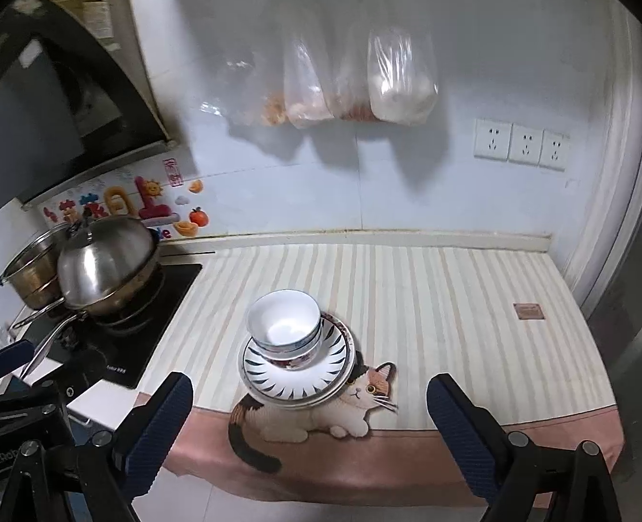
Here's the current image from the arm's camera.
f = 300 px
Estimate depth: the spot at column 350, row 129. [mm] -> approximately 599 millimeters
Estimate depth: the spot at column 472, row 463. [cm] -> approximately 6.8 centimeters
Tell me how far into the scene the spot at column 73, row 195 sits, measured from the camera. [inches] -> approximately 30.2 inches
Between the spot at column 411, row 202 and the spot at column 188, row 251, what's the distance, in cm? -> approximately 66.3 centimeters
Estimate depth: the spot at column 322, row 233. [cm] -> approximately 77.4 centimeters
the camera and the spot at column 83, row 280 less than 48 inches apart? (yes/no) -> yes
